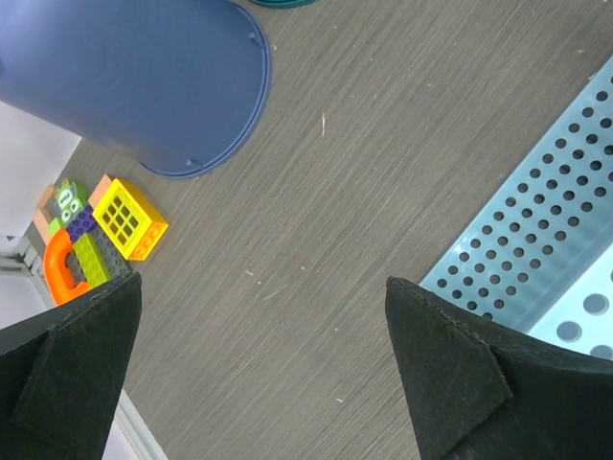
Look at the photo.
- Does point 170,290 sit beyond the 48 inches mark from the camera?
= No.
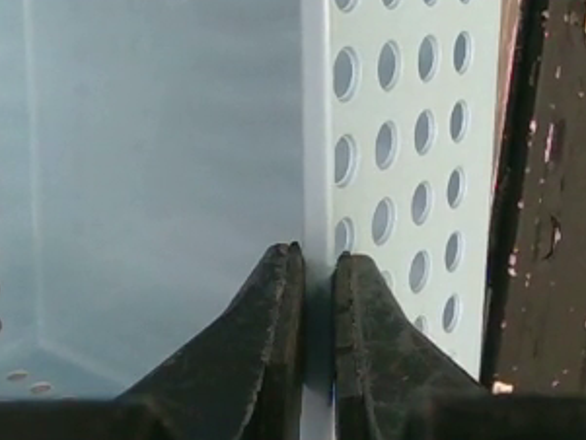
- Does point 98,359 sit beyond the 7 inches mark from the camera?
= Yes.
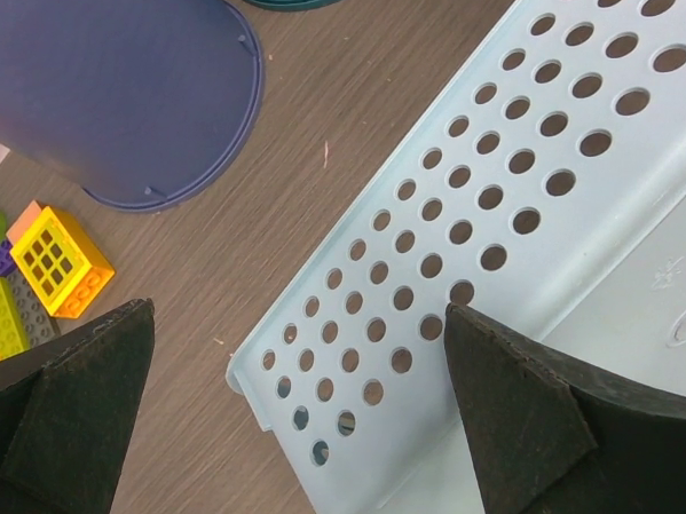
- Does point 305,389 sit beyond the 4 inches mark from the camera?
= Yes.
